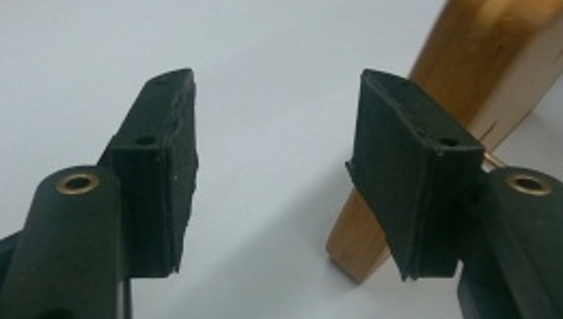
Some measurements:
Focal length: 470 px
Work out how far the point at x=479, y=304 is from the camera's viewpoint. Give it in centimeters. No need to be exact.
8
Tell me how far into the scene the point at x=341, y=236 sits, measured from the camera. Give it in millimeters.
182
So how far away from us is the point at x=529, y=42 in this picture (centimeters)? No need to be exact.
11
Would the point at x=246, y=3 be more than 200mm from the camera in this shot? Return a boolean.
true
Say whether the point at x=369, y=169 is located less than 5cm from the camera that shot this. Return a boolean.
false
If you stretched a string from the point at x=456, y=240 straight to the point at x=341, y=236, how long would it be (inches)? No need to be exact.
4
